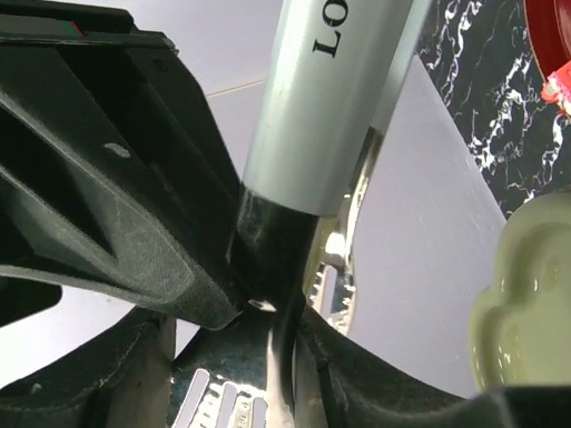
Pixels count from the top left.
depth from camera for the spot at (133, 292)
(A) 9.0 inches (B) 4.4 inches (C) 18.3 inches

B

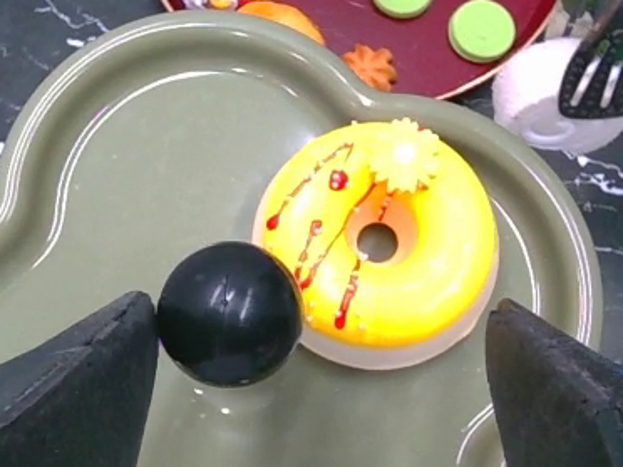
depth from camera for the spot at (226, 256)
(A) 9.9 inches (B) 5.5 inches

B

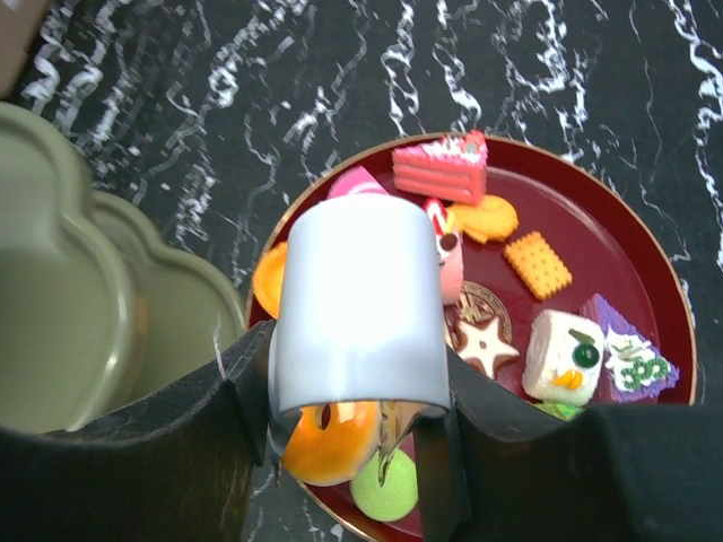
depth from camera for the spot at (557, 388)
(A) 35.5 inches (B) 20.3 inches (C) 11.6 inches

C

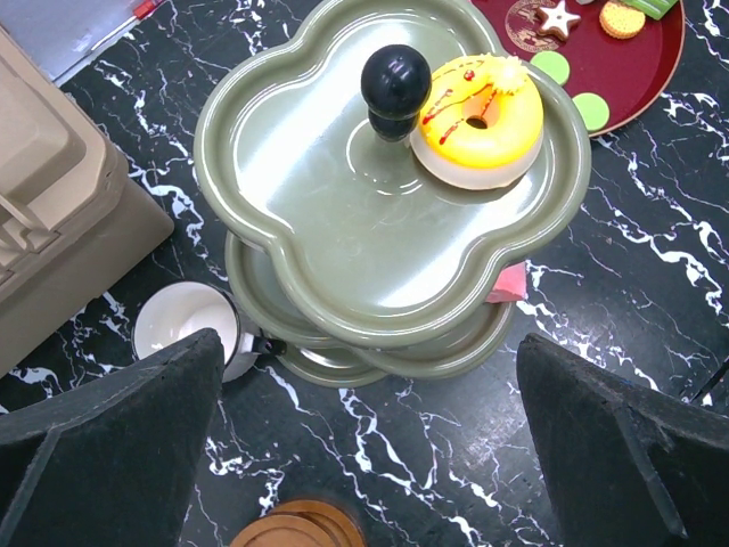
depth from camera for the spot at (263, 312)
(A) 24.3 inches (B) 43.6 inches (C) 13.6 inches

C

